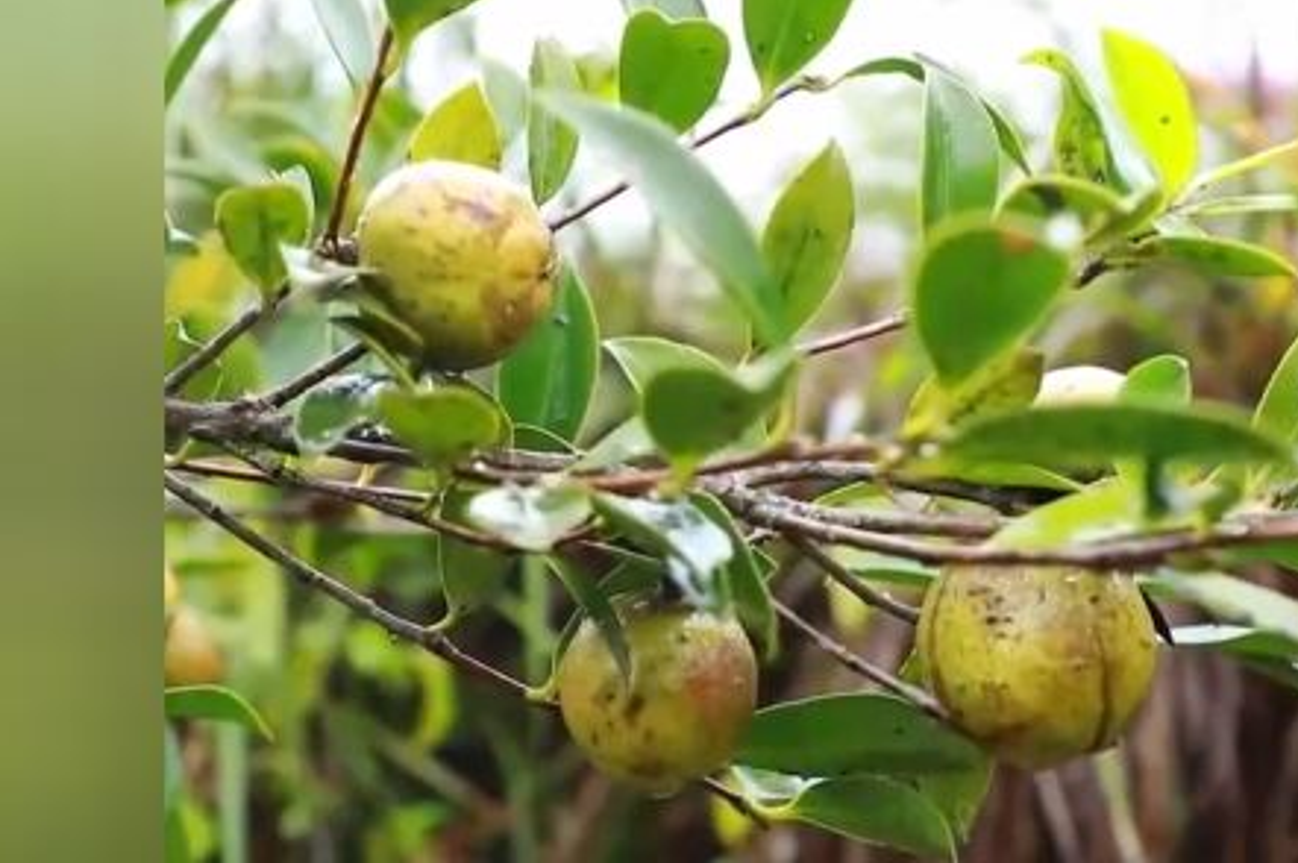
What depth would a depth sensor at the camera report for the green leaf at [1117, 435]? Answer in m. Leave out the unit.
0.435
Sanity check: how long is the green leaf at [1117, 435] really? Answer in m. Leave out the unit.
0.045
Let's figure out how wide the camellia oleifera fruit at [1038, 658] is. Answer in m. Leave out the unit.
0.036
